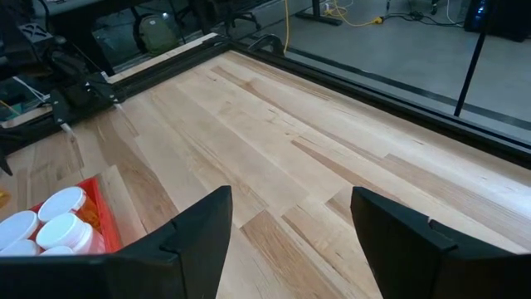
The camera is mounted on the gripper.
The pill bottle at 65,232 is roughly 1.3 inches across.
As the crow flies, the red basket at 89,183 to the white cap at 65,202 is 1.6 inches.
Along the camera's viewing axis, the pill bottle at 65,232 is 9.9 inches out.
